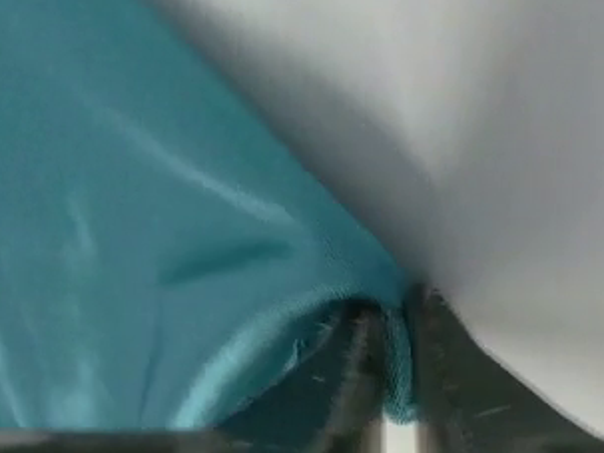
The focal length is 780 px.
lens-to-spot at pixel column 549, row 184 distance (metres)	0.125
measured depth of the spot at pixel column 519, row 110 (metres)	0.121
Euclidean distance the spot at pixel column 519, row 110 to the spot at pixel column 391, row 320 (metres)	0.053
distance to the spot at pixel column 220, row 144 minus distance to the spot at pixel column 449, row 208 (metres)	0.028
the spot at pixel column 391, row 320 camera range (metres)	0.155
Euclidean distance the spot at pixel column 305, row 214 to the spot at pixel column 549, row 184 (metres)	0.055
